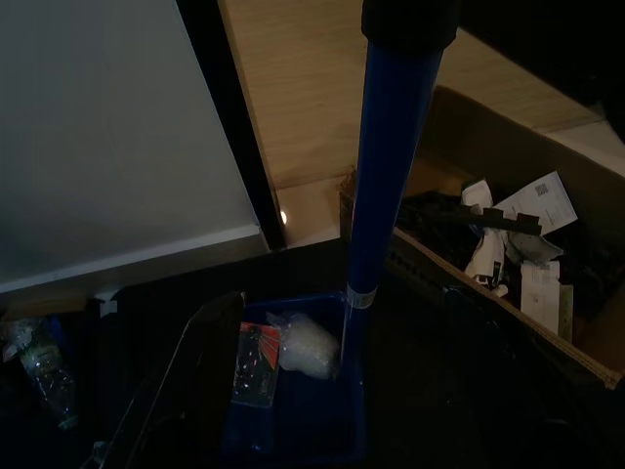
Kindly provide the distance between the point at <545, 311> and the point at <150, 209>. Report lengths in cm. A rough figure will do. Use a full sentence.

distance from the point at <545, 311> to the point at <150, 209> is roughly 58 cm

Kindly provide the distance between the point at <313, 396> and the point at <150, 26>. Report lengths in cm. A rough figure will do. Use a full sentence.

distance from the point at <313, 396> to the point at <150, 26> is roughly 52 cm

Kindly provide the distance between the point at <304, 293> and the point at <140, 232>. Report lengths in cm. A rough figure will do. Use a full sentence.

distance from the point at <304, 293> to the point at <140, 232> is roughly 28 cm

From this vantage point, how far off is the point at <150, 209> in cm? A rough figure will do. Use a full sentence.

The z-distance from the camera to the point at <150, 209> is 56 cm.

I want to know how far the point at <304, 293> is from the camera. Report lengths in cm. A rough figure will do. Use a full sentence.

The distance from the camera to the point at <304, 293> is 68 cm.

Do you think the point at <140, 232> or the point at <150, 26> is closer to the camera? Use a full sentence.

Of the two, the point at <140, 232> and the point at <150, 26>, the one nearest the camera is the point at <150, 26>.

Estimate depth: the point at <409, 437>. Report lengths in cm. A rough figure will do. Use a full sentence.

The point at <409, 437> is at a depth of 56 cm.

